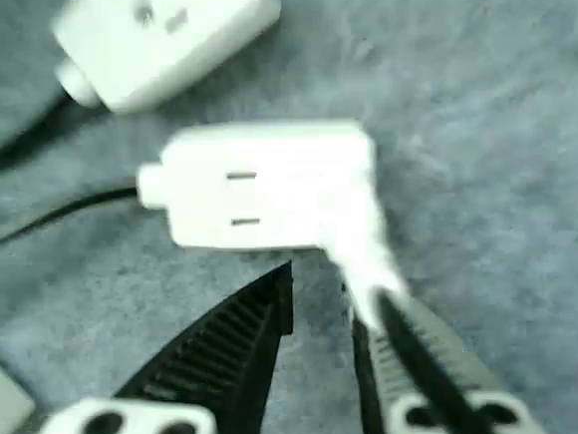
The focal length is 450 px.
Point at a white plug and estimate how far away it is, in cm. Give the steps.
Position in the image: (143, 33)
Edge pixels: (58, 40), (250, 40)
Size in the image = 250 - 58 = 192 px
Physical size: about 4.1 cm
Depth = focal length * physical size / size in the image = 450 * 4.1 / 192 = 9.6 cm
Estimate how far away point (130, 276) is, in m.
0.12
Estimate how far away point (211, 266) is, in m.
0.12
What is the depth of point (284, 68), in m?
0.10
